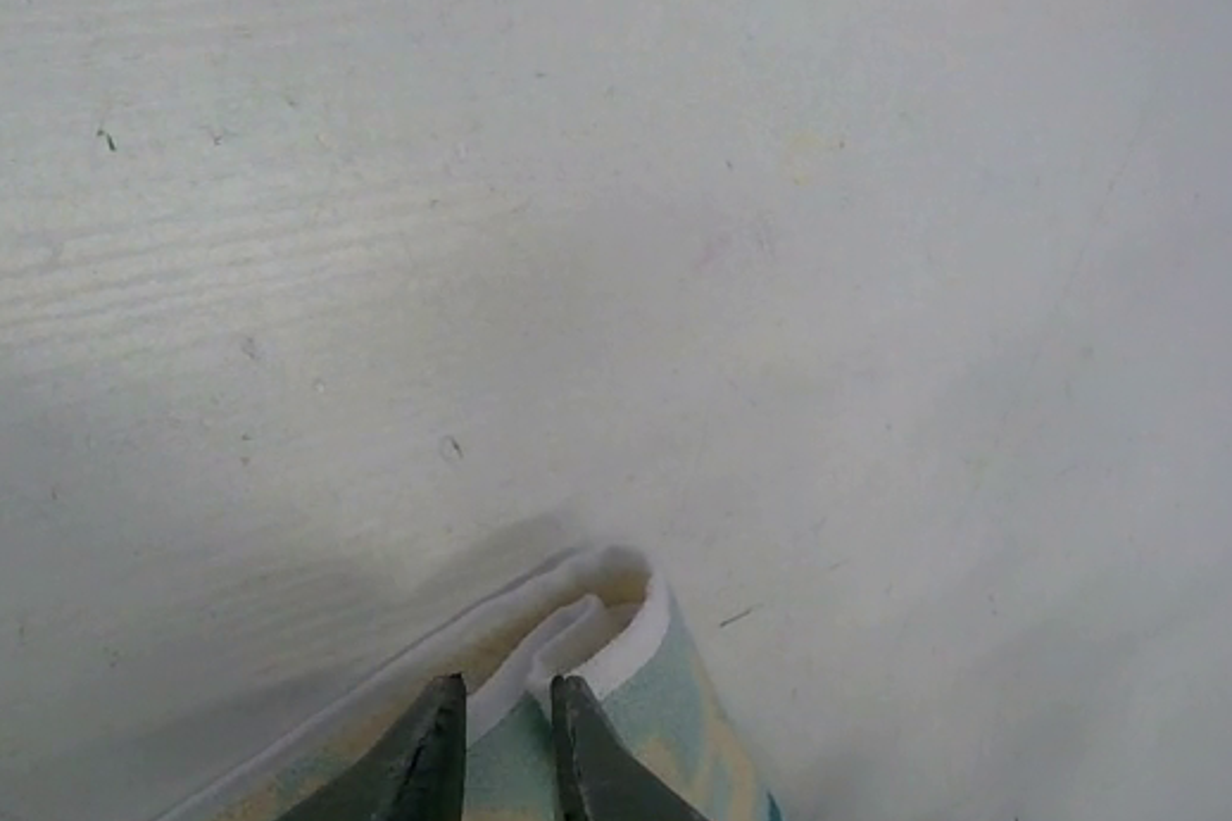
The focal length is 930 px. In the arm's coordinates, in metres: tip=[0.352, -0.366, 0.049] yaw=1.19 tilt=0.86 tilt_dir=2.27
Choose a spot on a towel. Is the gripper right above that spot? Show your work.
Towel: pixel (598, 612)
Where the gripper would land: (428, 644)
Gap right in the picture ≈ 0.034 m
Gap up in the picture ≈ 0.004 m
Picture right, in the arm's axes = (cos(yaw), sin(yaw)) = (cos(1.19), sin(1.19)) = (0.372, 0.928)
Picture up, in the arm's axes = (-sin(yaw), cos(yaw)) = (-0.928, 0.372)
Move = gap right × picture right + gap up × picture up = 0.034 × (0.372, 0.928) + 0.004 × (-0.928, 0.372) = (0.009, 0.033) m
Target = tip + move = (0.352, -0.366) + (0.009, 0.033) = (0.361, -0.333) m
Length of the move = √(0.009² + 0.033²) = 0.034 m
Lined up (within 0.02 m)? 0.034 ≥ 0.02, so no
